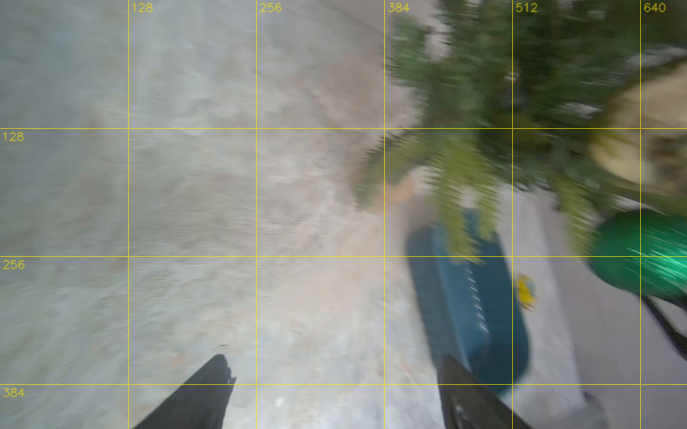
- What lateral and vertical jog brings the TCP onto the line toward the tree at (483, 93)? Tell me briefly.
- Move 10.3 centimetres to the right and 9.0 centimetres up.
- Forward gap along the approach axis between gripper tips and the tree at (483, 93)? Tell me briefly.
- Around 12.2 centimetres forward.
